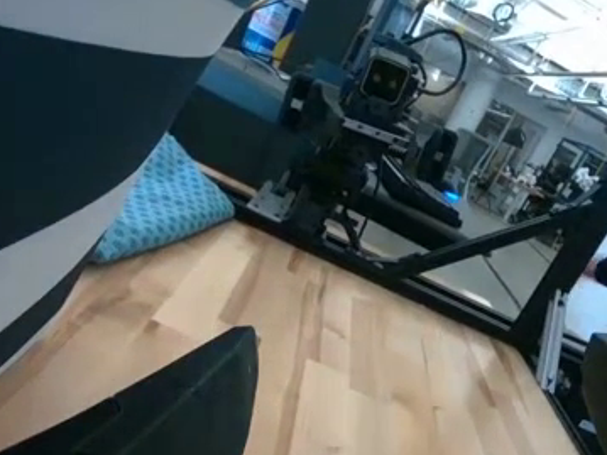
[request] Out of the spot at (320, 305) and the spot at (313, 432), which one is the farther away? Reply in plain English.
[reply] The spot at (320, 305) is the farther one.
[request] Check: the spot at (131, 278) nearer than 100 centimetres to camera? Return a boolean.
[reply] True
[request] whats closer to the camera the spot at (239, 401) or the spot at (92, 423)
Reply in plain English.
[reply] That would be the spot at (92, 423).
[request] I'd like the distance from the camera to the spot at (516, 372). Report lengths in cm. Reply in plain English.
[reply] About 67.2 centimetres.
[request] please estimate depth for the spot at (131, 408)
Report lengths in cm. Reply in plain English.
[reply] That's 7.2 centimetres.
